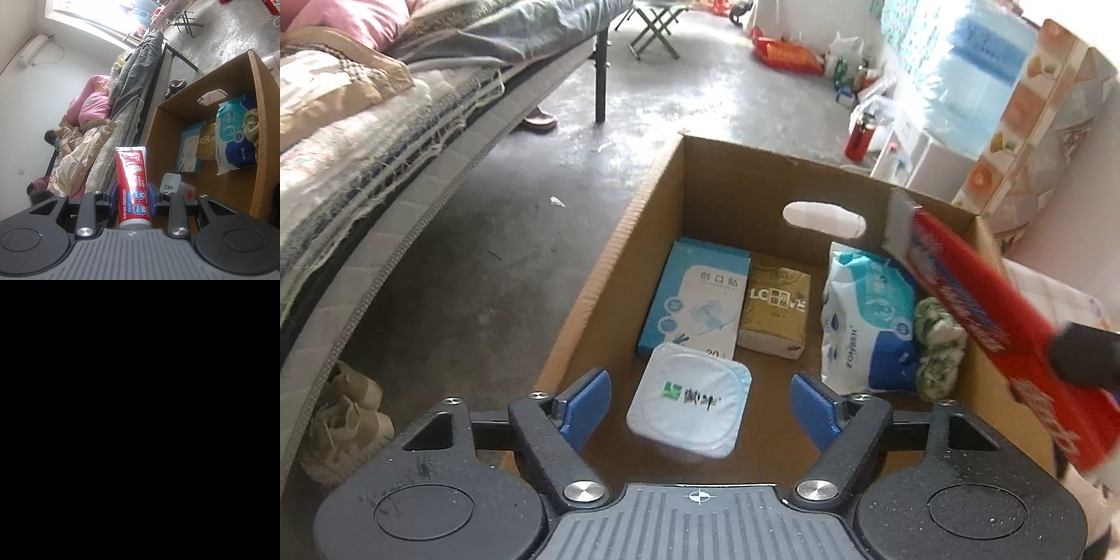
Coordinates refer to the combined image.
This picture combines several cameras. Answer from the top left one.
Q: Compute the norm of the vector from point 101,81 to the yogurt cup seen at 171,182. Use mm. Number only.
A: 1038
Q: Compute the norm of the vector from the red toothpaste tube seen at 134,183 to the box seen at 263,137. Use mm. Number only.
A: 130
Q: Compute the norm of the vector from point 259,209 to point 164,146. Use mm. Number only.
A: 286
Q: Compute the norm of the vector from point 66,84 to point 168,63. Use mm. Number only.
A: 2175
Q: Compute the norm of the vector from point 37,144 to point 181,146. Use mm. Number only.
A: 2570
